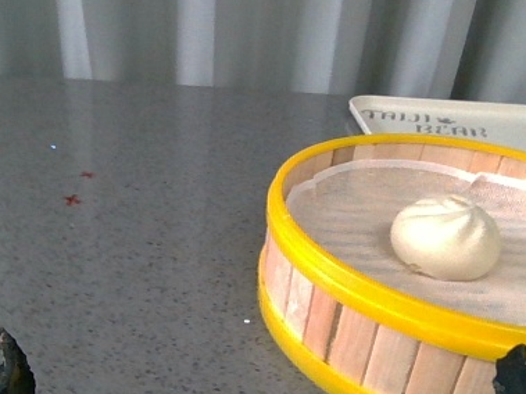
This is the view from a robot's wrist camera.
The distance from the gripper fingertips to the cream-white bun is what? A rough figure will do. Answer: 228 mm
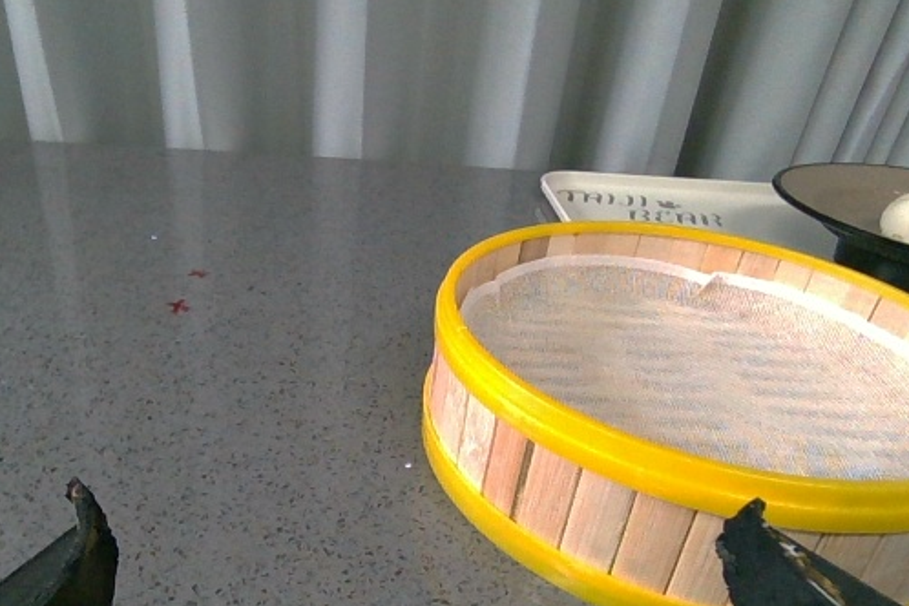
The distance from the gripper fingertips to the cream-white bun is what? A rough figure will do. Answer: 447 mm
